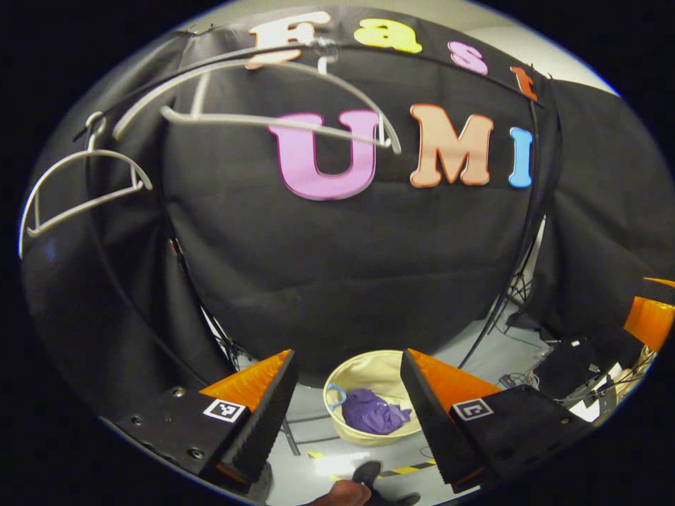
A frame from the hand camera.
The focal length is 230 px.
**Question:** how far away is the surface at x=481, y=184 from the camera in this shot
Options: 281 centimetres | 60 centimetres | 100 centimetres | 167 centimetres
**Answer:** 60 centimetres

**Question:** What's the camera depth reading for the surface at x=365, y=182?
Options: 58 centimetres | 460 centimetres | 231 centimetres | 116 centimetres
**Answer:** 58 centimetres

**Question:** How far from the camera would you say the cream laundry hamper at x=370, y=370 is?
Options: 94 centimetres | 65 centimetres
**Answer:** 65 centimetres

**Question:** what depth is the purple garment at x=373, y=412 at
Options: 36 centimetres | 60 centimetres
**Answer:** 60 centimetres

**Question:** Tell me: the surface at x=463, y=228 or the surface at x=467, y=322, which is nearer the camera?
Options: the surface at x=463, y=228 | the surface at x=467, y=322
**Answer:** the surface at x=463, y=228

